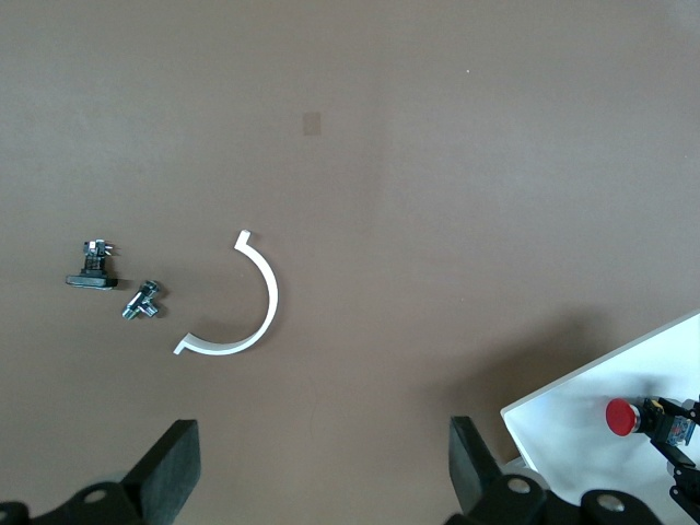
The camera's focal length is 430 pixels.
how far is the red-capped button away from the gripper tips 41.7 cm
